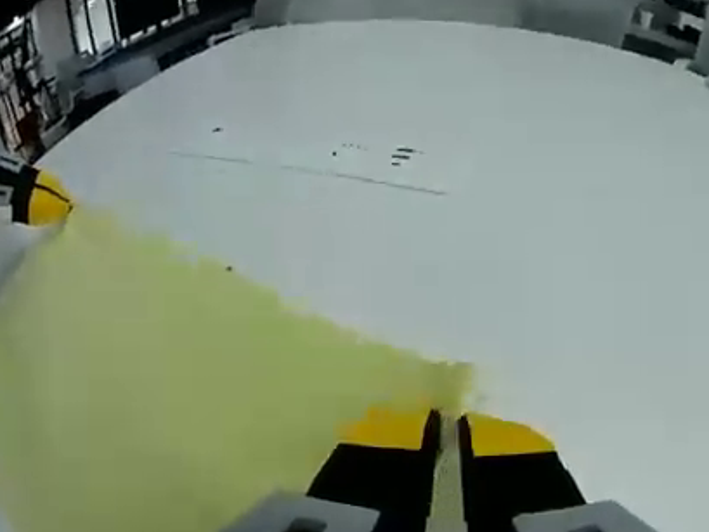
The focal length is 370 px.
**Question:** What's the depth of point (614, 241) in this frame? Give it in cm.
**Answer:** 16.6

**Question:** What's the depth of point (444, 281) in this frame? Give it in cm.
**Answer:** 16.9

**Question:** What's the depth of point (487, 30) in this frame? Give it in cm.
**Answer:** 54.9

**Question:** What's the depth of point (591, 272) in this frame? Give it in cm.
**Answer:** 15.6

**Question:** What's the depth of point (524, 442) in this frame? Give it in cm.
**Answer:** 8.0

